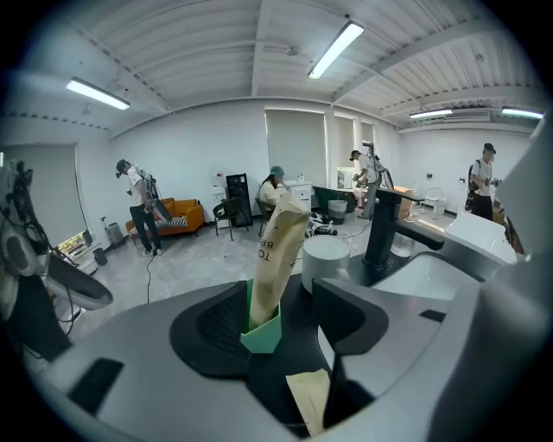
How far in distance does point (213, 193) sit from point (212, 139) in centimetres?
114.6

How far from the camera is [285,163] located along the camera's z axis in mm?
2865

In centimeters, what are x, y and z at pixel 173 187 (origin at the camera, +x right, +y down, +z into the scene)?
(-223.6, -63.6, 232.0)

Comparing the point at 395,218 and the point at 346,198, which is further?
the point at 346,198

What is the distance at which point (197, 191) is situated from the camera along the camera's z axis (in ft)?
8.18

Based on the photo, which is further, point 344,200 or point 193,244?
point 344,200

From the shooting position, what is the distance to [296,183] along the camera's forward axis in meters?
2.58

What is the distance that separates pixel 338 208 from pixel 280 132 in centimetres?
207.0

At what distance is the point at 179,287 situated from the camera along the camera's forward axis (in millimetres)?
1074

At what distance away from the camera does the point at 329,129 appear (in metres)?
2.77

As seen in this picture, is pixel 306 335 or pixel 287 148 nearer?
pixel 306 335

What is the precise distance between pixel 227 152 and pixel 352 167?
3.26 meters

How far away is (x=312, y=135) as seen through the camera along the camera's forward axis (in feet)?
9.18

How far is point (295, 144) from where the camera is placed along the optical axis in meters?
2.78

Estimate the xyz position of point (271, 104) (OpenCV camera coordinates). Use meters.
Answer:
(-0.132, -2.477, 2.335)

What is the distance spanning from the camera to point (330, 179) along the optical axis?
3182mm

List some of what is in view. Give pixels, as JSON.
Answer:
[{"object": "beige paper packet", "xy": [310, 398]}, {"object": "cup", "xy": [262, 326]}]

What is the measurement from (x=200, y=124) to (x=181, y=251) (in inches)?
97.37
